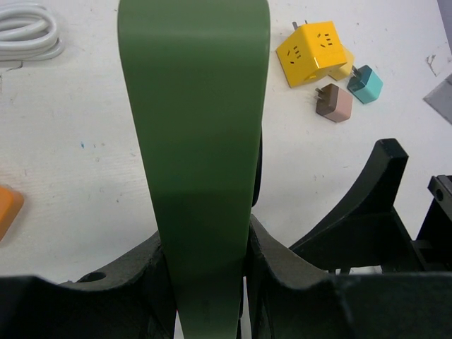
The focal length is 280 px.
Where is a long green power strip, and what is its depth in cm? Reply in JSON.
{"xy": [195, 54], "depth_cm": 5.2}
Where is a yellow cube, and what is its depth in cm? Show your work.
Position in the image: (311, 53)
Opposite edges: (300, 26), (320, 77)
Span in pixels = sqrt((320 - 300)**2 + (77 - 26)**2) = 55 px
Physical span ~ 7.2 cm
Distance = focal length * physical span / span in pixels = 280 * 7.2 / 55 = 36.7 cm
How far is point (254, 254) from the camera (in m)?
0.094
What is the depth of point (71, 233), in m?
0.251
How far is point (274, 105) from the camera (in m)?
0.371
